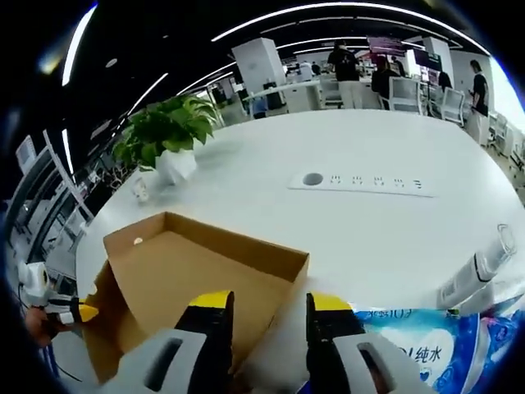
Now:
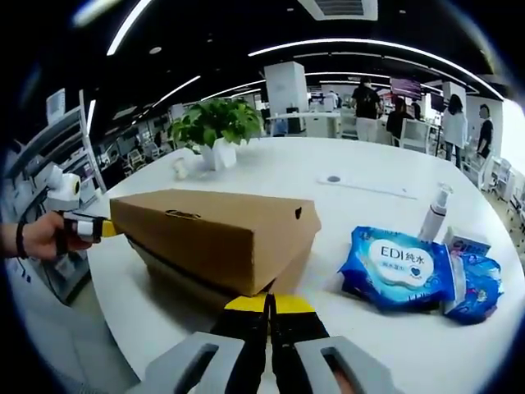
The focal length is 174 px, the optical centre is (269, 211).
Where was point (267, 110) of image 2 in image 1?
[244, 90]
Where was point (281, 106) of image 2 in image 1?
[257, 84]
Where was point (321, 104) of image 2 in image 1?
[299, 74]
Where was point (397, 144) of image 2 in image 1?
[386, 106]
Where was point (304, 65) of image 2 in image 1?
[274, 39]
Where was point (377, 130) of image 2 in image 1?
[362, 91]
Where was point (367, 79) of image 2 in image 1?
[342, 42]
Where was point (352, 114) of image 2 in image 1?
[332, 79]
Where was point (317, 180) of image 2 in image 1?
[289, 185]
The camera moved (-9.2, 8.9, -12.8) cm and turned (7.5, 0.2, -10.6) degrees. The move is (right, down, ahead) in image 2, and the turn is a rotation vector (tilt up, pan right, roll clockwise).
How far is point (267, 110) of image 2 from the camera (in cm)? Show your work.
In image 1: (244, 90)
Lens distortion: too large to triangulate
Estimated depth ≈ 512.6 cm
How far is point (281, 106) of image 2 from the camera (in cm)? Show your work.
In image 1: (257, 84)
Lens distortion: too large to triangulate
Estimated depth ≈ 476.2 cm
